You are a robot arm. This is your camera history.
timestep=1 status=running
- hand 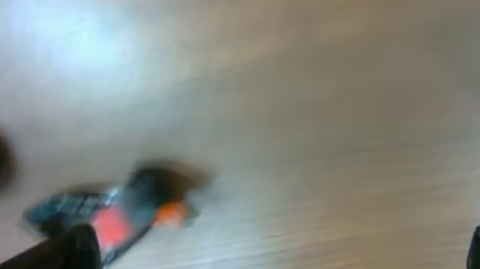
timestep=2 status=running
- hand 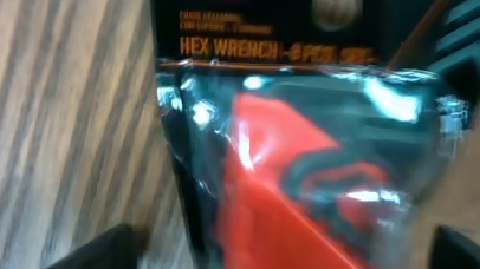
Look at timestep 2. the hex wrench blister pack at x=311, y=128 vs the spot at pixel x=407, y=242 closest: The hex wrench blister pack at x=311, y=128.
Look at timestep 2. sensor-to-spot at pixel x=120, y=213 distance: 4.1 in.
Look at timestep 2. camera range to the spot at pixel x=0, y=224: 4.0 in.
